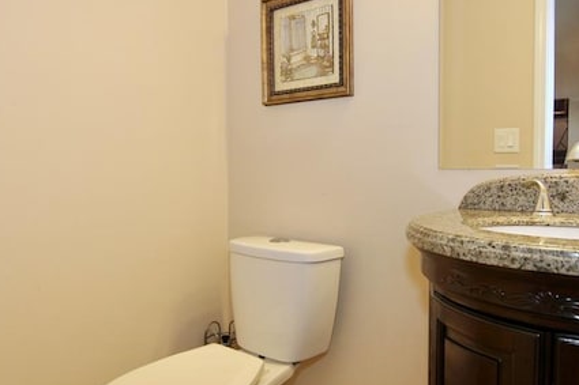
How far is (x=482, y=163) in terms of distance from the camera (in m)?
1.28

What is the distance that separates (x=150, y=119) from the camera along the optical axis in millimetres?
1672

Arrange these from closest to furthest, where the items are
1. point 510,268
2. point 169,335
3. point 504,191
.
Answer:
point 510,268, point 504,191, point 169,335

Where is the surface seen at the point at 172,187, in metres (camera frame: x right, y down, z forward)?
(-0.43, -0.02, 1.74)

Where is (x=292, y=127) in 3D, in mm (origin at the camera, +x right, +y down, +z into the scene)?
(14, -239, 1691)

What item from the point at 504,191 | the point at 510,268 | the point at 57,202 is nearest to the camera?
the point at 510,268

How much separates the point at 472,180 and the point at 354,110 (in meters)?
0.46

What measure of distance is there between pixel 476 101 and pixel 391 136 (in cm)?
27

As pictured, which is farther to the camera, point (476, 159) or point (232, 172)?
point (232, 172)

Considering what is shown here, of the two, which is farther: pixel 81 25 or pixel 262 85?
pixel 262 85

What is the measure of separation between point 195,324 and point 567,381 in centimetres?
144

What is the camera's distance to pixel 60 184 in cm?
146

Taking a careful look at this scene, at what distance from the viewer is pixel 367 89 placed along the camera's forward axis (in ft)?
4.83

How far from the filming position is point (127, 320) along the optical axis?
5.32ft

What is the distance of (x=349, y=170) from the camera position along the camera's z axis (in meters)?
1.53

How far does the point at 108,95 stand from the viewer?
5.13ft

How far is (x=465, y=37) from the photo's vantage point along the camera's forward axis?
4.39 ft

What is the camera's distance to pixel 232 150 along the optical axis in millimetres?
1905

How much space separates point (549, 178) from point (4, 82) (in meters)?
1.49

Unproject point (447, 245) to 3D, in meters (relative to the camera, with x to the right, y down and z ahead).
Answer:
(0.27, 0.09, 0.75)

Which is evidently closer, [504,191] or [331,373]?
[504,191]

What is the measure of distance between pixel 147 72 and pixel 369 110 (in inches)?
31.2

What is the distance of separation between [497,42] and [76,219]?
1395 millimetres
